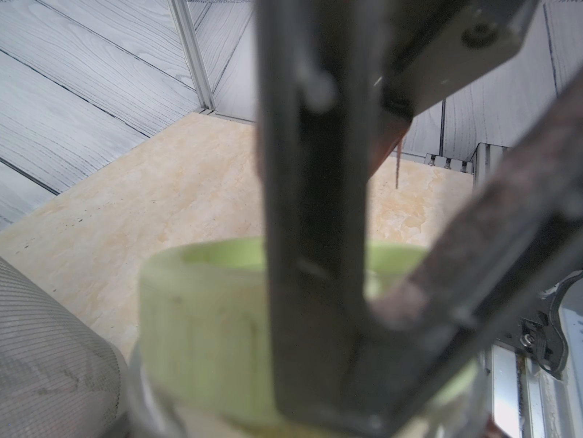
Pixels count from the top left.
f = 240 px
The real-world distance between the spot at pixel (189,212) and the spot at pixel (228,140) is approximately 23 cm.
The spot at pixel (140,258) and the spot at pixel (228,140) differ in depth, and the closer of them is the spot at pixel (140,258).
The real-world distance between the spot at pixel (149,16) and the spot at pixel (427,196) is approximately 69 cm.
